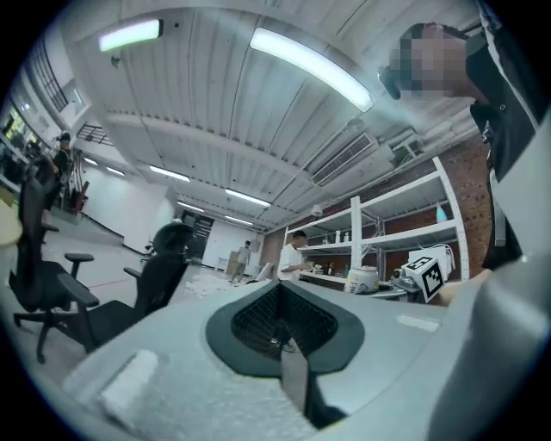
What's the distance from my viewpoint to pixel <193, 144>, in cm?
215.2 centimetres

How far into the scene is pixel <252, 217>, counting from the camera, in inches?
215.1 inches

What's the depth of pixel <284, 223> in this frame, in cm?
481.0 centimetres

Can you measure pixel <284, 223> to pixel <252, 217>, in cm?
149.0 centimetres

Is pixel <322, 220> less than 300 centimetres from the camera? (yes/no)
yes

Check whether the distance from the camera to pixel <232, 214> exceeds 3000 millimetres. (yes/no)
yes

